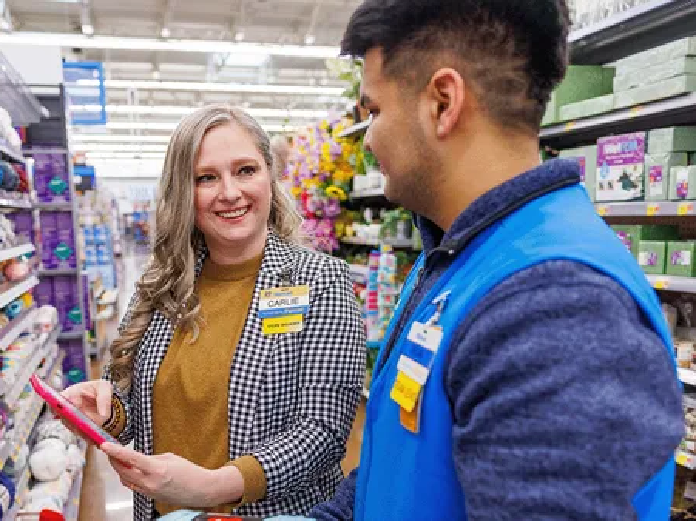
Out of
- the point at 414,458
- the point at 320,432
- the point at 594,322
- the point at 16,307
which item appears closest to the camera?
the point at 594,322

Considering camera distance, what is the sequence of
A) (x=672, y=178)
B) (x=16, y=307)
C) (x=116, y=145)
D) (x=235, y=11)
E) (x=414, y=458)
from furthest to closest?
1. (x=116, y=145)
2. (x=235, y=11)
3. (x=16, y=307)
4. (x=672, y=178)
5. (x=414, y=458)

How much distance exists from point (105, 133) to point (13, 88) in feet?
49.6

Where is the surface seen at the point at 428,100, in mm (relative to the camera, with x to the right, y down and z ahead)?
(100, -201, 736)

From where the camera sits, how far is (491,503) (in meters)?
0.57

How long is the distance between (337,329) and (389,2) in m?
0.88

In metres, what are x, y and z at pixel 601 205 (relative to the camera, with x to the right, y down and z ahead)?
(1.23, -0.27, 2.91)

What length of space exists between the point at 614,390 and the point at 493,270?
0.16 m

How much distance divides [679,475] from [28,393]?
12.4 ft

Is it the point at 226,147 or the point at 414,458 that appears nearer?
the point at 414,458

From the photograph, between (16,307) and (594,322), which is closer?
(594,322)

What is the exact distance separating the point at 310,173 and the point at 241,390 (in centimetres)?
392

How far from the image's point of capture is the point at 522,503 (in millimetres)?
550

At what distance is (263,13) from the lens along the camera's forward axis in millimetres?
10149

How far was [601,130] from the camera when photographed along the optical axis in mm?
3375

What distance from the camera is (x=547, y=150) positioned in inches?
134

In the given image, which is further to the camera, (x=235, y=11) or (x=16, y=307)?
(x=235, y=11)

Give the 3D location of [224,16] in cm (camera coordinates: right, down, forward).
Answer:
(-221, -436, 1020)

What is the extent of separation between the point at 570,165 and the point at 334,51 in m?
9.63

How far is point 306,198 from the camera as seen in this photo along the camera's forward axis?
535 centimetres

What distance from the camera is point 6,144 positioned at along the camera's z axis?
3.34 metres

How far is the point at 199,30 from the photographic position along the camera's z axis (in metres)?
10.9

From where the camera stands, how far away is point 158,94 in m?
16.5
